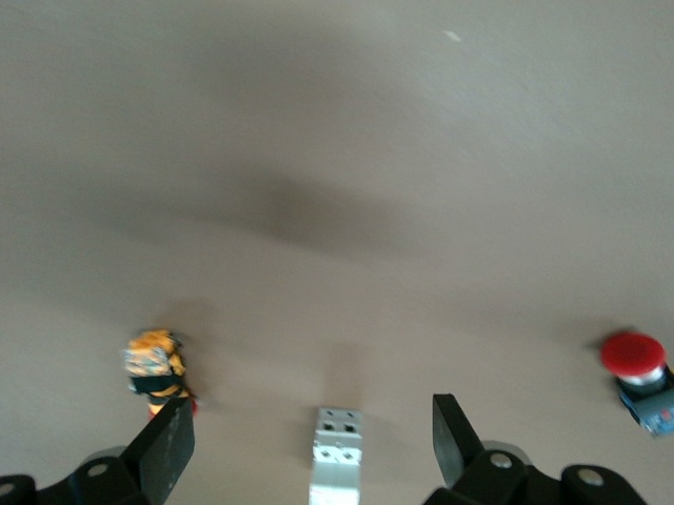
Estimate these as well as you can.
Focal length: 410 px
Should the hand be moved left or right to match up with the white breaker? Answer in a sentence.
Relative to my fingers, the white breaker is on my right.
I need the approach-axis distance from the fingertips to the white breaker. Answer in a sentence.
The forward offset of the white breaker from the gripper's fingertips along the tool axis is 14.3 cm.
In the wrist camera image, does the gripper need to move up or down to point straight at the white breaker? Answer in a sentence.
For the jaws to point directly at the white breaker, the camera frame direction is down.
